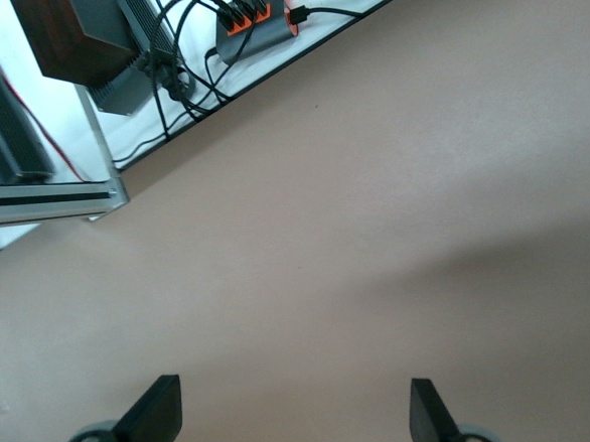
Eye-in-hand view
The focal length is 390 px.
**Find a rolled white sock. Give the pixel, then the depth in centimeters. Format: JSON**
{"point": null, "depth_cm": null}

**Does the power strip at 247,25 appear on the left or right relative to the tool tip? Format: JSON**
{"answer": "left"}

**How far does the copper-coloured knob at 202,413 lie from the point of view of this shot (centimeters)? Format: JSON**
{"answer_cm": null}

